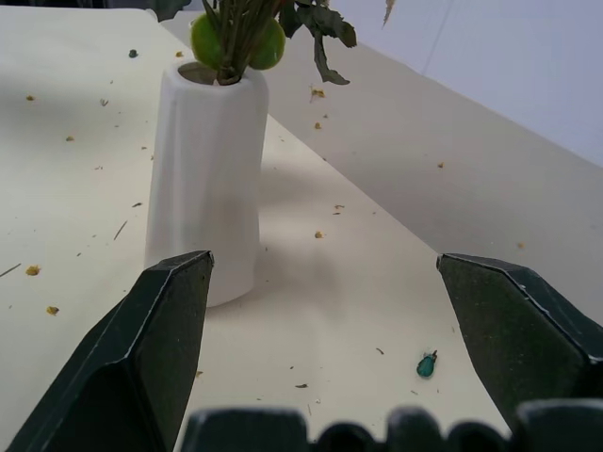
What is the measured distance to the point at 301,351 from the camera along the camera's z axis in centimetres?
23.3

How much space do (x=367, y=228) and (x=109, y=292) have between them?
0.218m

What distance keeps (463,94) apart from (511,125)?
0.097 m

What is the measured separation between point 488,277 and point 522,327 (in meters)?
0.013

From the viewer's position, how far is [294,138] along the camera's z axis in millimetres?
445

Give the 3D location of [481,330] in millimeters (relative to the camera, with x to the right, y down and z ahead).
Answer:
(41, 24, 82)

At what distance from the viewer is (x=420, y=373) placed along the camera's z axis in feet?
0.767

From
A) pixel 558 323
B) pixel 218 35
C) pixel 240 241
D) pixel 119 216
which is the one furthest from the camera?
pixel 119 216

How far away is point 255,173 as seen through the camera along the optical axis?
21.0cm

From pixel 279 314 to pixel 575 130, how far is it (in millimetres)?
540

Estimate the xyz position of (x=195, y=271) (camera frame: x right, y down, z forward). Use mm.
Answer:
(-24, 11, 88)

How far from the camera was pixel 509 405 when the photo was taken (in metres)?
0.073

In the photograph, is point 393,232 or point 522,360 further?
point 393,232

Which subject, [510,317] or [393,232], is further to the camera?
[393,232]

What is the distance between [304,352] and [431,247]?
17.2 cm

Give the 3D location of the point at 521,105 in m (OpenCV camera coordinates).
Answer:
(0.352, -0.187, 0.578)

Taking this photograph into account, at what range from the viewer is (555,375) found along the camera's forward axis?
62 mm

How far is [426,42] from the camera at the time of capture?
661mm

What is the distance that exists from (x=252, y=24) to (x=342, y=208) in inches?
8.49

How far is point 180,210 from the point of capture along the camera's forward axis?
200 mm

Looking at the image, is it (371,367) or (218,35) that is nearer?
(218,35)

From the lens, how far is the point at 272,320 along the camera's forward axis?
247 mm

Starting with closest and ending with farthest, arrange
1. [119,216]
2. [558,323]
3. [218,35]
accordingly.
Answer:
[558,323]
[218,35]
[119,216]
